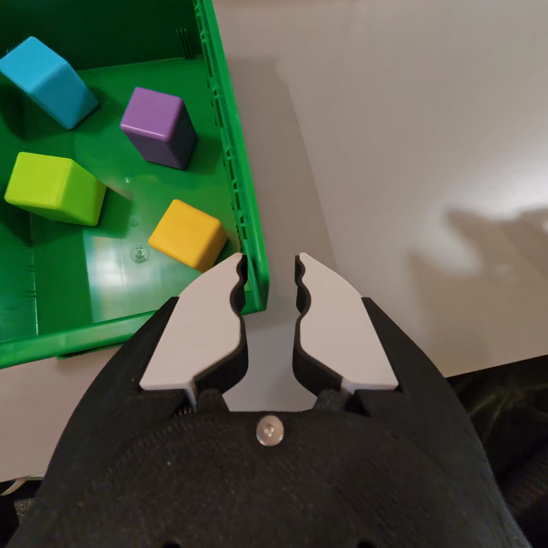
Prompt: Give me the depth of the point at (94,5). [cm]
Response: roughly 19.7cm

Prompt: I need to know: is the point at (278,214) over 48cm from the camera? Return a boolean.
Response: false

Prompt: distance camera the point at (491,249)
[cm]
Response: roughly 22.8cm

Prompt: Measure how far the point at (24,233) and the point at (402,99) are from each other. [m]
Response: roughly 0.395m

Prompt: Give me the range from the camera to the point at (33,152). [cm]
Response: roughly 22.0cm

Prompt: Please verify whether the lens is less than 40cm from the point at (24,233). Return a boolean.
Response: true

